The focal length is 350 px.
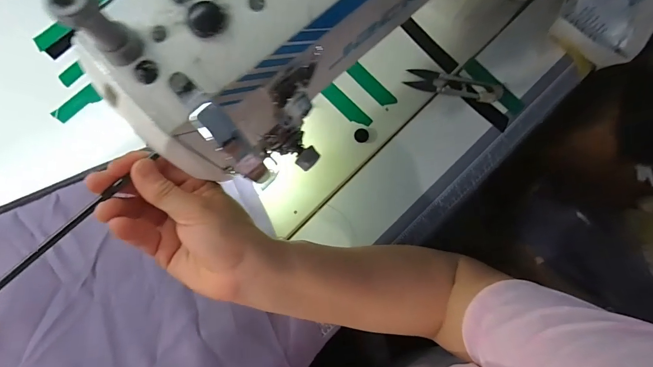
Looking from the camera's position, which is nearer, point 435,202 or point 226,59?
point 226,59

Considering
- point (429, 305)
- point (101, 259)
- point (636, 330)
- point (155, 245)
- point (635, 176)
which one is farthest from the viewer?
point (635, 176)

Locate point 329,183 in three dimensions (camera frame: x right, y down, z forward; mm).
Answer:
(3, -1, 375)

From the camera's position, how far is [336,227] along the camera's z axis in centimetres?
36.8

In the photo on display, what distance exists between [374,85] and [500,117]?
0.462 feet

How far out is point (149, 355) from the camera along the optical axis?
0.34 m

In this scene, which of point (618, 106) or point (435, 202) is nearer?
point (435, 202)

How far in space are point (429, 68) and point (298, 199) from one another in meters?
0.20

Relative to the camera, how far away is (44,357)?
0.34 m

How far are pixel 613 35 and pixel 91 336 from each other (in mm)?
622

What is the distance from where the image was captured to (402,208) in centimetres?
37.2

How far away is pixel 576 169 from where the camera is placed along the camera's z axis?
2.047 feet

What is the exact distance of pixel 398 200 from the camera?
0.38 meters

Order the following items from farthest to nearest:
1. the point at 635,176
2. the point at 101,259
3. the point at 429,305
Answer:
the point at 635,176, the point at 101,259, the point at 429,305

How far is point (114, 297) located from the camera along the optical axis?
0.35 meters

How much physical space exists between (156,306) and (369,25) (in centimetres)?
32.3

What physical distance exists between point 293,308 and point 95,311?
221mm

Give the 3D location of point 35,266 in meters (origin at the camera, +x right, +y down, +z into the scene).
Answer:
(-0.284, 0.081, 0.343)

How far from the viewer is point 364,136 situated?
0.38 metres

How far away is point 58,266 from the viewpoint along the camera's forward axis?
13.71 inches

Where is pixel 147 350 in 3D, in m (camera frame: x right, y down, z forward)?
(-0.174, 0.163, 0.343)

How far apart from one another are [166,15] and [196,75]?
31mm
